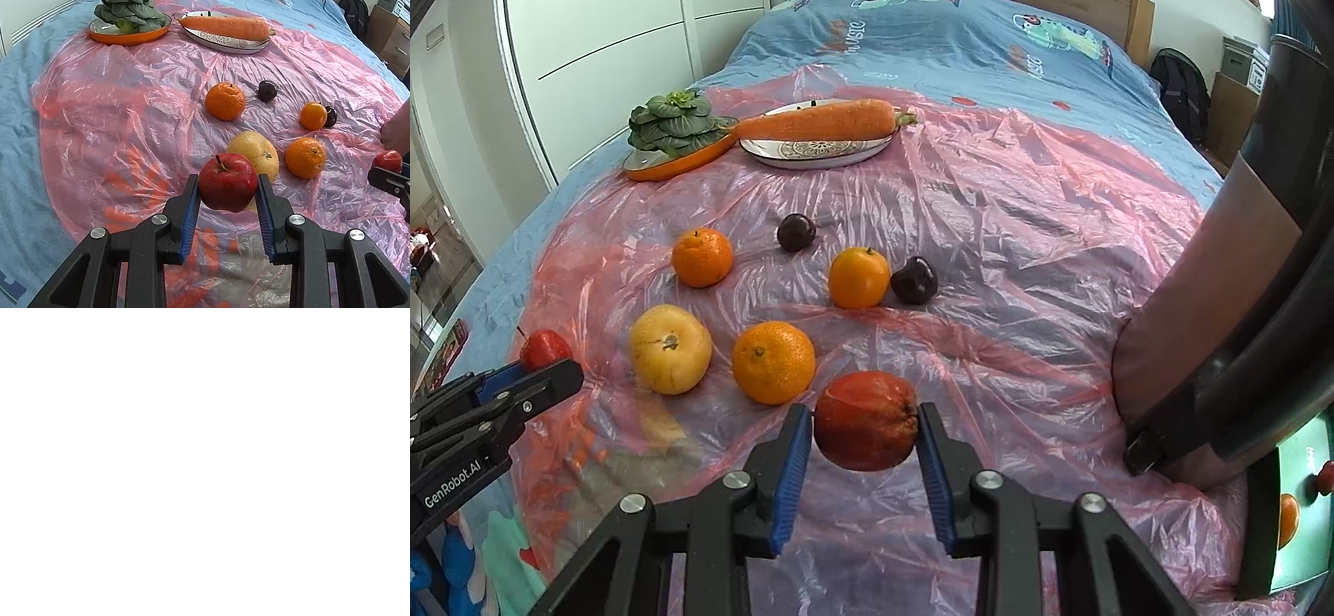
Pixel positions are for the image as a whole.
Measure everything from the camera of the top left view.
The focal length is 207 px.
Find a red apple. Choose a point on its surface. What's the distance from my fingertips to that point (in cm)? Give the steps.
Where the fingertips would meet: pixel (225, 181), depth ≈ 13.1 cm
Red apple: pixel (228, 181), depth ≈ 10.1 cm
Ahead = object depth - fingertip depth = 10.1 - 13.1 = -3.0 cm
Right of the fingertips ≈ 0.1 cm
Down from the fingertips ≈ -0.8 cm
Distance = √(ahead² + right² + down²) = √((-3.0)² + 0.1² + (-0.8)²) = 3.1 cm
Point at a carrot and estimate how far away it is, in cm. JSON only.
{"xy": [225, 29], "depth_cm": 36.5}
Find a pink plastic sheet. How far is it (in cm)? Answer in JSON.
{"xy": [117, 108], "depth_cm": 18.7}
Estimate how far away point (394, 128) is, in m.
0.28
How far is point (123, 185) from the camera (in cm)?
14.4
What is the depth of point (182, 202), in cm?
8.8
